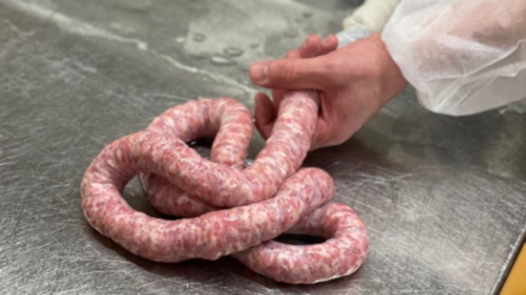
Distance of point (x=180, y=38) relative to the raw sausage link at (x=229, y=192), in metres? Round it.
roughly 0.41 metres
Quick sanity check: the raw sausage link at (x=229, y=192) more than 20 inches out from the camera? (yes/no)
Yes
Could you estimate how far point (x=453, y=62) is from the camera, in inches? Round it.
Approximately 38 inches.
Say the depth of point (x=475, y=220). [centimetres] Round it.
About 96 centimetres.
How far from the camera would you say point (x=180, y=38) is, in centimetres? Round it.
Estimated at 120 centimetres.
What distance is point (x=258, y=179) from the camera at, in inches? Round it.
34 inches from the camera.
